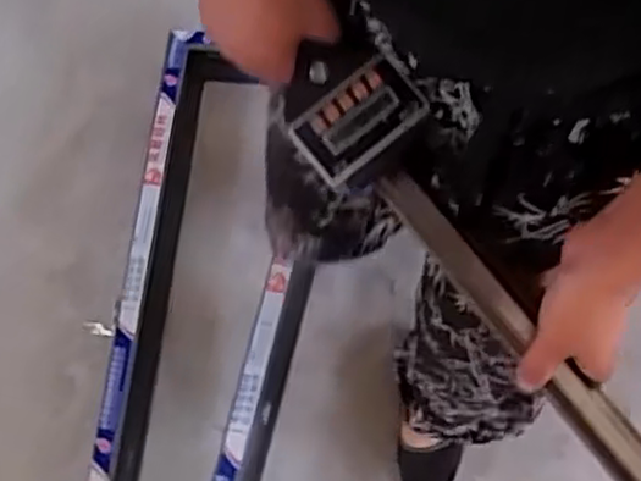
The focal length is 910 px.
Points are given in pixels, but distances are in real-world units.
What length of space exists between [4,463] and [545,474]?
2.703 feet

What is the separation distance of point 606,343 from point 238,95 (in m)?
1.06

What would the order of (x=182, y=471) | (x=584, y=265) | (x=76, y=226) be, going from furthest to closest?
(x=76, y=226)
(x=182, y=471)
(x=584, y=265)

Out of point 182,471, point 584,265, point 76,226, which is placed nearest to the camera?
point 584,265

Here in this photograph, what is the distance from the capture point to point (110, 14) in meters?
1.63

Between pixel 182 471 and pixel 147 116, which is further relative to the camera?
pixel 147 116

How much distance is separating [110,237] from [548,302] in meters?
1.05

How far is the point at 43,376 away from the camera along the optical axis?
1464 millimetres

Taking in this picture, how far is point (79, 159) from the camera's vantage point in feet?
5.17

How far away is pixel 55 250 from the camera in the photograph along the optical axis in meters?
1.52

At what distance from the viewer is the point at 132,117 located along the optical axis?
158.3 cm

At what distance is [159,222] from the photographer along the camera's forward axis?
1448mm

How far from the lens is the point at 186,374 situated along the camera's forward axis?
4.668 ft

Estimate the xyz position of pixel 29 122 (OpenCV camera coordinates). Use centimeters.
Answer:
(-51.3, -20.8, 161.6)

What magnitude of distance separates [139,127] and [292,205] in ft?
2.57

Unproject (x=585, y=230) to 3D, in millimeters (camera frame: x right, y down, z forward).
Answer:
(163, -6, 562)

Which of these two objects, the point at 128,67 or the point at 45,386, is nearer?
the point at 45,386

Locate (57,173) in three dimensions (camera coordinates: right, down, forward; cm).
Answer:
(-45.2, -11.5, 157.6)

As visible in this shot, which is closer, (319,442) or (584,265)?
(584,265)

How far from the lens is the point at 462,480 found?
4.464ft

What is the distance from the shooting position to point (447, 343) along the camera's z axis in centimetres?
85.7

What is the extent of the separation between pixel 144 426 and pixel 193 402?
8.2 centimetres

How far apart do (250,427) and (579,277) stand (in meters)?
0.79
